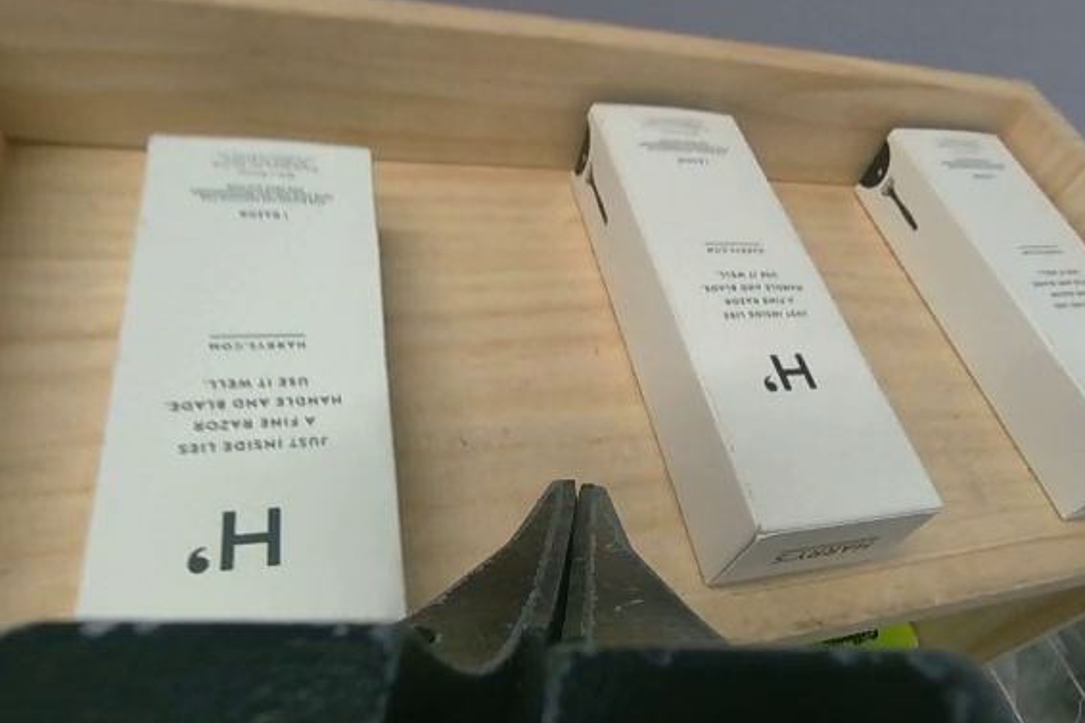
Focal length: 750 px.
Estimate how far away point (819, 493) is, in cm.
18.5
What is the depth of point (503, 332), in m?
0.232
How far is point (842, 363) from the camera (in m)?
0.214
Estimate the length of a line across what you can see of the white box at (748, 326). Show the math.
Physical size ≈ 6.3 cm
Endpoints: (632, 365), (831, 299)
Size in pixels = √((831 − 632)² + (365 − 299)²) = 210 px
